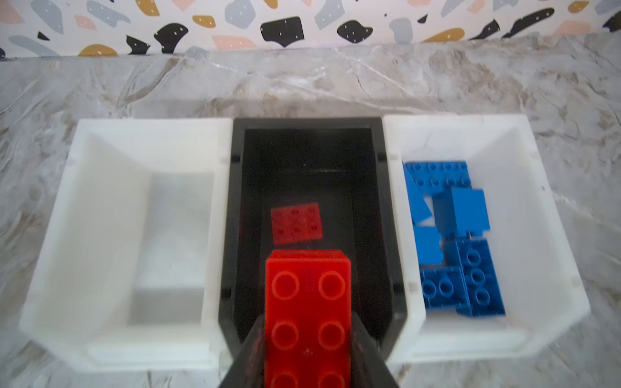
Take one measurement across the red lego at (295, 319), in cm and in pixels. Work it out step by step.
Physical size ≈ 3.0 cm
Opposite edges: (265, 319), (350, 319)
Size in the image = 350 − 265 = 85 px
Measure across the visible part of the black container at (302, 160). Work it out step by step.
Physical size ≈ 11.8 cm
Opposite edges: (225, 236), (396, 238)
Size in the image = √((396 − 225)² + (238 − 236)²) = 171 px
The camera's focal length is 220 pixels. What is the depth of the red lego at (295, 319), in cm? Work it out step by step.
Distance = focal length × physical size ÷ size in the image = 220 × 3.0 ÷ 85 = 7.8 cm
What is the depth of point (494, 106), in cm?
27.4
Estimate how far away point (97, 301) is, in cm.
17.4
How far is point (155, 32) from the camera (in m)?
0.29
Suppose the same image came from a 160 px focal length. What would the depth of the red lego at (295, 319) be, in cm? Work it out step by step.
Distance = focal length × physical size ÷ size in the image = 160 × 3.0 ÷ 85 = 5.6 cm
